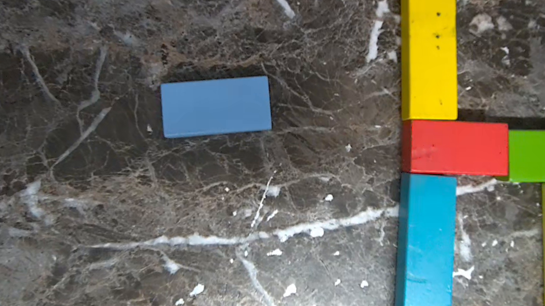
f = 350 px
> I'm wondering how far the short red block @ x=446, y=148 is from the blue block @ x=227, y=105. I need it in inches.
~5 in
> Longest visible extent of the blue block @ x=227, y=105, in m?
~0.06 m
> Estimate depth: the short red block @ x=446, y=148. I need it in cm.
~21 cm
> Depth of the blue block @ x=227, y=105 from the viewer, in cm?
~20 cm
